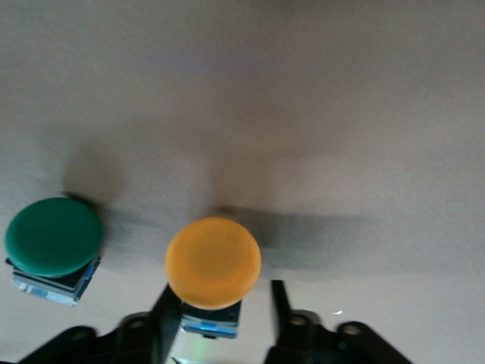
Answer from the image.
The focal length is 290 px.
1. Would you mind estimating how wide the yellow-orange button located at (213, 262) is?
Approx. 3.6 cm.
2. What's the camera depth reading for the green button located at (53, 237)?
Approx. 13.2 cm.
